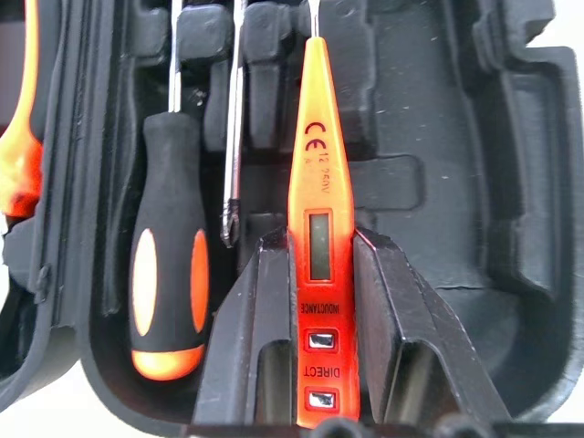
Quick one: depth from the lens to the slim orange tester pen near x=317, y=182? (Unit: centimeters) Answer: It's 9.2cm away.
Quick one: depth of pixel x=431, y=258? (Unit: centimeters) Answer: That's 11.1cm.
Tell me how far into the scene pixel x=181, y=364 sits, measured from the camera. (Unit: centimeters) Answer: Depth: 10.4cm.
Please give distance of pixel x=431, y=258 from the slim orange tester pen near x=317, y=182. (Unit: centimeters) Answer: My estimate is 4.6cm.
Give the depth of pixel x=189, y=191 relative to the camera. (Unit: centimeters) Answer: Roughly 11.2cm.
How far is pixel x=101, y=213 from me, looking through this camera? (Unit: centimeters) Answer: Depth: 10.9cm.
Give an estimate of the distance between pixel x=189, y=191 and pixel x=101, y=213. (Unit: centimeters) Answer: Roughly 2.7cm in a straight line.
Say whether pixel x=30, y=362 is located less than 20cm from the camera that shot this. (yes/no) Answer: yes
